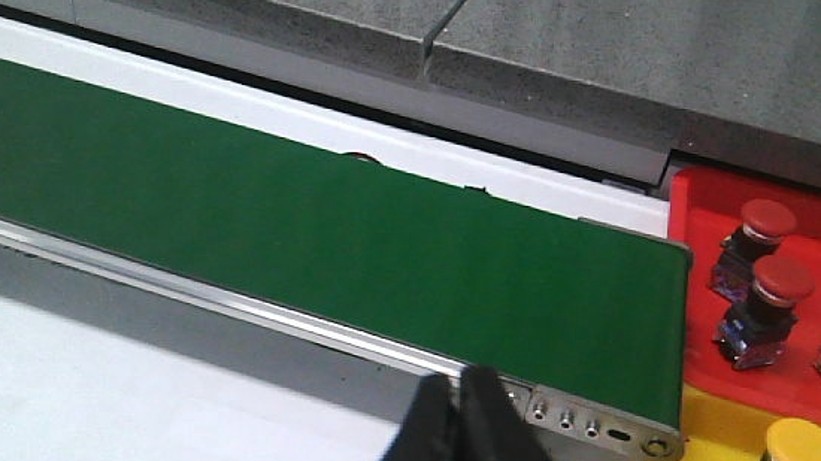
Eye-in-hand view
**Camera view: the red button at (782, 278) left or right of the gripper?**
right

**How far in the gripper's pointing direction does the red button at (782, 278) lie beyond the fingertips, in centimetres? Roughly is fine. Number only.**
33

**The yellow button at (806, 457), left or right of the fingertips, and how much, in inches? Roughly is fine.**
7 to the right

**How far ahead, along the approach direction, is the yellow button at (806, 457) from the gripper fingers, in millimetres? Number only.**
202

